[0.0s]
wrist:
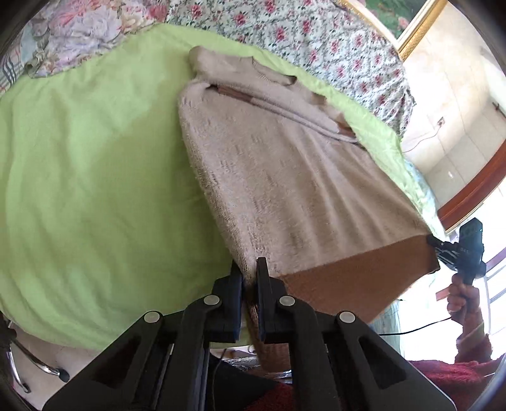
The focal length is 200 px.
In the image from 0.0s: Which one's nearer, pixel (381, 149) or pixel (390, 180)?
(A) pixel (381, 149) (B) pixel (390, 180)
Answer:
B
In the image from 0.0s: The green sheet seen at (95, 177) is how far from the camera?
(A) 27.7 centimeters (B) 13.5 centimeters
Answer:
B
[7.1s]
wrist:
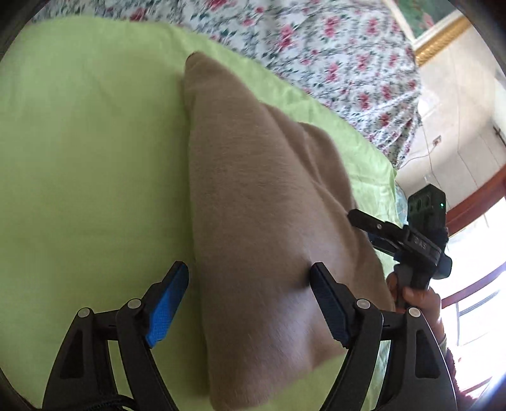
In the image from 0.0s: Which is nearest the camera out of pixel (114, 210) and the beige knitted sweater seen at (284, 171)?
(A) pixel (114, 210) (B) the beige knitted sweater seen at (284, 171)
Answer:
A
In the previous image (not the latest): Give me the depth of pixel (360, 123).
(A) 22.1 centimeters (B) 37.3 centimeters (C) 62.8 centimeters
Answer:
C
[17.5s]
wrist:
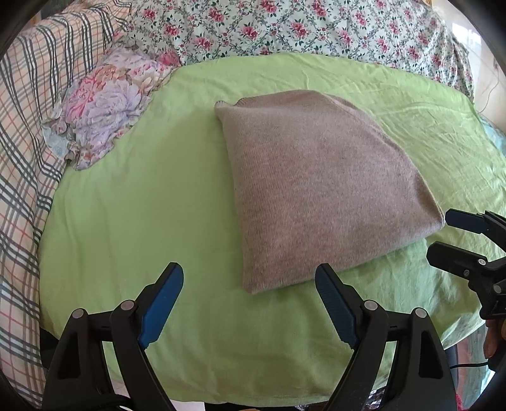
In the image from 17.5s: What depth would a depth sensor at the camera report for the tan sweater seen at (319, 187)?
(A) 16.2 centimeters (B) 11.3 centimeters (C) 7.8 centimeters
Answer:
A
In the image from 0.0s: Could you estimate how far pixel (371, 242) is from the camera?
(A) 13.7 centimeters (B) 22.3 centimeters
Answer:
B
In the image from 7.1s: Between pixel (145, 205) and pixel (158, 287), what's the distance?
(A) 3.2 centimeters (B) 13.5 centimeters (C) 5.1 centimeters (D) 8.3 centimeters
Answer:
D
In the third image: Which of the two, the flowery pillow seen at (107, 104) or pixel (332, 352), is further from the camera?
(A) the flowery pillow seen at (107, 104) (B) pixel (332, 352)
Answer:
A
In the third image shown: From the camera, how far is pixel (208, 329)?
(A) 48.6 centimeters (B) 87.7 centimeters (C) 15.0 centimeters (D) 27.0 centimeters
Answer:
C
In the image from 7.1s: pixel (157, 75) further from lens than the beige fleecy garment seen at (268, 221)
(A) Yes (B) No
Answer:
A
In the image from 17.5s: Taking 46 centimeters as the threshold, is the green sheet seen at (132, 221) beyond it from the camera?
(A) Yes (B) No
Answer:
B
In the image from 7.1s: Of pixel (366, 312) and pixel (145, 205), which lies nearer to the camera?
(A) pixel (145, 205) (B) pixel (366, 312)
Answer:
B
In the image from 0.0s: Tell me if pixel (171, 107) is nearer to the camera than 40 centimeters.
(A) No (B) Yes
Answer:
B
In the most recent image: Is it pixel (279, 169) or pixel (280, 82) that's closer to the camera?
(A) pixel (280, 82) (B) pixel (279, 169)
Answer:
B
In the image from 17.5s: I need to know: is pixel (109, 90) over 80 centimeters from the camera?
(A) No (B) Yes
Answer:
A
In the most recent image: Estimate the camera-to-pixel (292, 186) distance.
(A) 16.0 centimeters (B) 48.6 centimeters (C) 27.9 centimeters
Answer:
A
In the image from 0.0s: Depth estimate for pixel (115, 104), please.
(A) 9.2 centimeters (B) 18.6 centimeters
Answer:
B
